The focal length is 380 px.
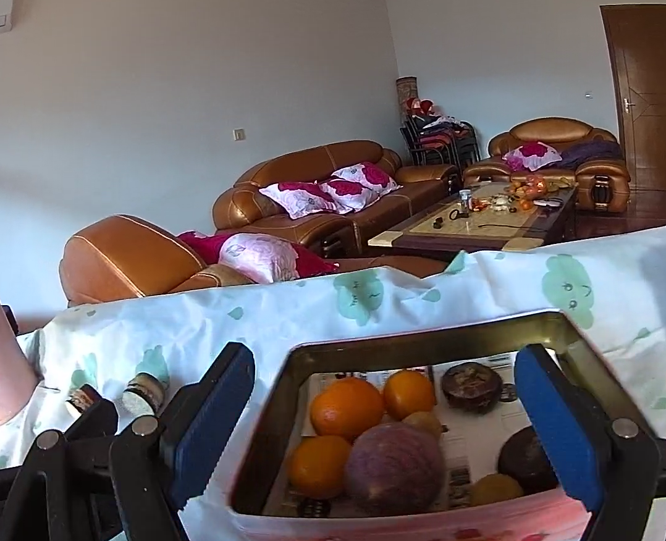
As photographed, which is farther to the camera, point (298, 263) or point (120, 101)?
point (120, 101)

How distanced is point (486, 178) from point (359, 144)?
1273mm

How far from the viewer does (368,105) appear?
3965 millimetres

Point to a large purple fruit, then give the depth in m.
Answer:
(394,468), 0.152 m

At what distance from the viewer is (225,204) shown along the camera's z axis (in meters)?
2.627

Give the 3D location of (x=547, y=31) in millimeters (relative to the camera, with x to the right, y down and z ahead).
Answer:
(2287, -2621, 3059)

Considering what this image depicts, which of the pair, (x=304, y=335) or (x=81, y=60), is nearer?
(x=304, y=335)

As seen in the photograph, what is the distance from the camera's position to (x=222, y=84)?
264.2cm

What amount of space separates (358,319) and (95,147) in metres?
2.431

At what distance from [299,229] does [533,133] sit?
2758 mm

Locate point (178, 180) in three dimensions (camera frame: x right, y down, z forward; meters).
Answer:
(-1.110, -0.611, 2.482)

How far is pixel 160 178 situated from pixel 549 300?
2.599m

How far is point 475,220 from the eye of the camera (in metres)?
1.724

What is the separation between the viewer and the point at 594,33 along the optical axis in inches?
108.13

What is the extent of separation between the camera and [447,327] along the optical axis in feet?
0.889

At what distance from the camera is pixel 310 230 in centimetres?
217.5

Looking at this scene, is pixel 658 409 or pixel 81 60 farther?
pixel 81 60

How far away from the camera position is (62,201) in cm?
187.2
